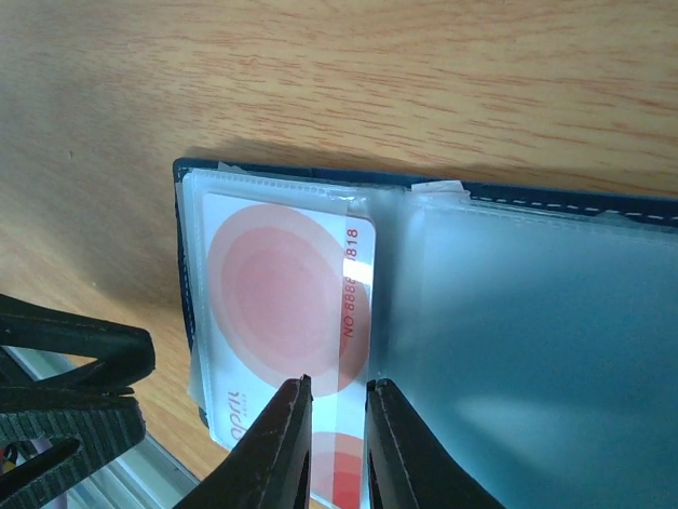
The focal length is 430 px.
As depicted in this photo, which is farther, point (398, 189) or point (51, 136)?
point (51, 136)

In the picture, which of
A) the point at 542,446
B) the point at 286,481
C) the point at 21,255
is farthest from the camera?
the point at 21,255

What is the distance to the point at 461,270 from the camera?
0.09 meters

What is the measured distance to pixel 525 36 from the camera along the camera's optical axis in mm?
77

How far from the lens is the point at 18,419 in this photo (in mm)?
98

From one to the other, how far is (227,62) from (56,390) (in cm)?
10.0

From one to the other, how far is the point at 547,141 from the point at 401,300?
0.146 feet

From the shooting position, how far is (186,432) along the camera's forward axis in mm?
186

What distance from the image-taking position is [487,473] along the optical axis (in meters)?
0.10

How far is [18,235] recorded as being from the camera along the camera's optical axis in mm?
251

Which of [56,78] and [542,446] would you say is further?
[56,78]

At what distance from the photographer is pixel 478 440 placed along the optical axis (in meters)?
0.10

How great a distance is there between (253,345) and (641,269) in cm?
9.4

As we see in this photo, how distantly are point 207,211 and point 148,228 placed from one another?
0.06m

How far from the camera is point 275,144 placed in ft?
0.39

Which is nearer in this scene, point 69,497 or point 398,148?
point 398,148

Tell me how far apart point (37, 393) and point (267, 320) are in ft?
0.20

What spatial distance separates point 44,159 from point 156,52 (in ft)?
0.36

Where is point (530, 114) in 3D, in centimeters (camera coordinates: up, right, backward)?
(2.7, 3.6, -8.0)

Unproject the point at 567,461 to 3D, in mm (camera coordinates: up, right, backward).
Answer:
(-43, 47, -87)

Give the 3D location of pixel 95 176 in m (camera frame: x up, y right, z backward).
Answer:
(0.034, -0.105, -0.180)

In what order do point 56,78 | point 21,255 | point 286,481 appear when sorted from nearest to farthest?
point 286,481
point 56,78
point 21,255

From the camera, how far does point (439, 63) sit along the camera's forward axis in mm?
87
